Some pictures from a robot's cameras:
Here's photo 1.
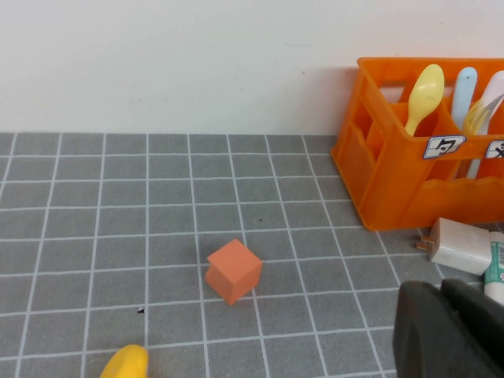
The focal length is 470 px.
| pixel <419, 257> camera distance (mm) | 520 |
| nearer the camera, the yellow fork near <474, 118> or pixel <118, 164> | yellow fork near <474, 118> |
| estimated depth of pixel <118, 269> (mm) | 464 |
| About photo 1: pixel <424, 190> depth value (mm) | 491 |
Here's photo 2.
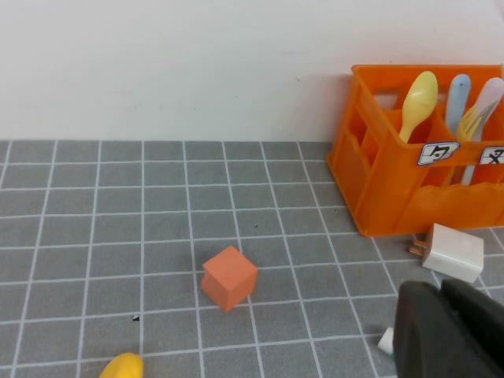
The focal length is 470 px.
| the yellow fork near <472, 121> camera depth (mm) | 489 |
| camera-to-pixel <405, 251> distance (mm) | 532 |
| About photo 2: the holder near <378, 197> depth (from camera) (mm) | 493 |
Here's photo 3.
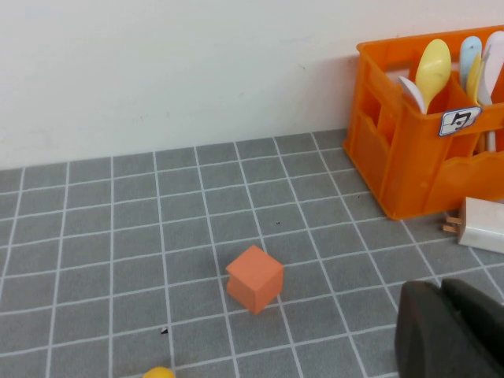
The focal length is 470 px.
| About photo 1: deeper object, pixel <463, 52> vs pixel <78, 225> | pixel <463, 52> |
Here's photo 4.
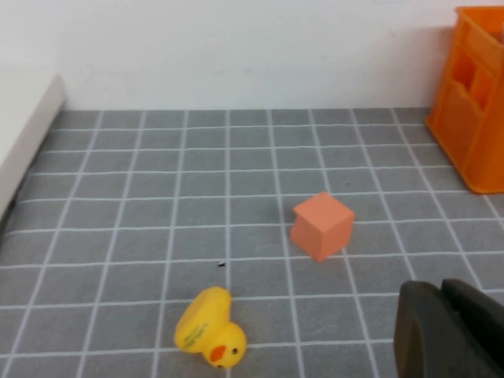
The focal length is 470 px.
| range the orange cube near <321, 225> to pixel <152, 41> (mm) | 303 |
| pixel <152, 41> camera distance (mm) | 540 |
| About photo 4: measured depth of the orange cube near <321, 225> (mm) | 386 |
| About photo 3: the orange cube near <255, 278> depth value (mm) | 413 |
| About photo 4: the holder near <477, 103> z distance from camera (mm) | 458 |
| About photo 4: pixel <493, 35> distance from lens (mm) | 501 |
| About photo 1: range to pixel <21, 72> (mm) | 530 |
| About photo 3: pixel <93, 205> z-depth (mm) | 534 |
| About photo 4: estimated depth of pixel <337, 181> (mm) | 492 |
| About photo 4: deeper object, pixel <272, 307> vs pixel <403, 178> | pixel <403, 178> |
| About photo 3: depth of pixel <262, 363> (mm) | 398 |
